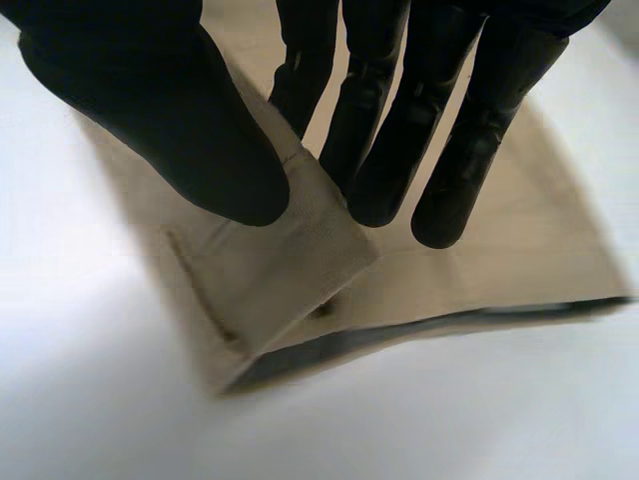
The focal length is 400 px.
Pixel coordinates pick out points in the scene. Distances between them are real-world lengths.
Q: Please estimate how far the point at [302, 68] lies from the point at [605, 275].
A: 29.8cm
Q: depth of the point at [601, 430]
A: 23.6cm
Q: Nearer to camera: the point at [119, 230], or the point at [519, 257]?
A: the point at [119, 230]
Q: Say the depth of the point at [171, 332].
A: 18.5cm
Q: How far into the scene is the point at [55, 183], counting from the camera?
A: 20.0cm
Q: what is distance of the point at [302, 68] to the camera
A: 15.0cm
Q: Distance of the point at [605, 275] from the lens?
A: 30.8cm
